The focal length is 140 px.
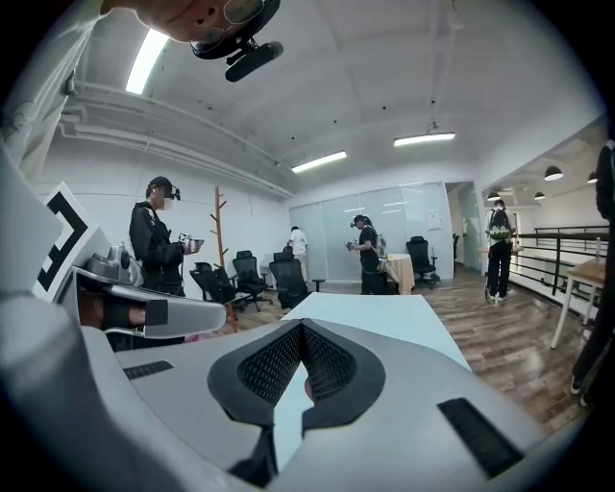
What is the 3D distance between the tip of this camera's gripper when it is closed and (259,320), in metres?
2.37

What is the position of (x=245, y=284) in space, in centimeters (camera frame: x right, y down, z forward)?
(-112.1, 68.7, 244.0)

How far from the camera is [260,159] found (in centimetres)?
290.9

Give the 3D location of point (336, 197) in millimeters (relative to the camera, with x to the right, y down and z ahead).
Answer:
(773, -1315, 3681)

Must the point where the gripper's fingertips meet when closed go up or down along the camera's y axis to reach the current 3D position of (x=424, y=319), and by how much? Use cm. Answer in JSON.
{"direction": "down", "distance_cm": 28.9}

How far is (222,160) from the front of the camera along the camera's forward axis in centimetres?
249.3

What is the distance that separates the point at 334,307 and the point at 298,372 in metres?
0.49

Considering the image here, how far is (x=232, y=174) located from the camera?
7.806 ft

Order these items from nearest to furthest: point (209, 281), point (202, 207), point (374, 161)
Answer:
point (209, 281)
point (202, 207)
point (374, 161)

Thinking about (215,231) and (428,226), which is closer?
(215,231)

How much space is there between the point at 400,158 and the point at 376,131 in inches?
37.58

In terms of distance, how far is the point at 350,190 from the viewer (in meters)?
3.53

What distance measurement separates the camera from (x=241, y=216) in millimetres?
2990

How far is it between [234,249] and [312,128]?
3.07 m

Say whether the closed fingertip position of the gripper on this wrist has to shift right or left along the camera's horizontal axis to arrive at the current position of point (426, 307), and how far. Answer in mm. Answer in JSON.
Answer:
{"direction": "right", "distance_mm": 650}

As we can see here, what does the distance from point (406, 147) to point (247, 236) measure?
4.48 metres

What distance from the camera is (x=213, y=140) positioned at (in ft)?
7.10

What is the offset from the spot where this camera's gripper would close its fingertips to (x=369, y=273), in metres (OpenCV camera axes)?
(0.951, 0.353, 1.982)

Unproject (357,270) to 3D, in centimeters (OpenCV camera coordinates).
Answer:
(127.8, 60.2, 353.4)

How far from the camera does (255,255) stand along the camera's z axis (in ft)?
10.55

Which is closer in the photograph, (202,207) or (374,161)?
(202,207)

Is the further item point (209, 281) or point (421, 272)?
point (421, 272)

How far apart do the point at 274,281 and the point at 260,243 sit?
985mm

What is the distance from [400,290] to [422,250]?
45.23 inches

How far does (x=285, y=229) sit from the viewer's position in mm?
4234

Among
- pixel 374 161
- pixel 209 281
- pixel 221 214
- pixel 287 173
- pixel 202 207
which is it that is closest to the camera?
pixel 209 281

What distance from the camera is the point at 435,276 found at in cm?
254.7
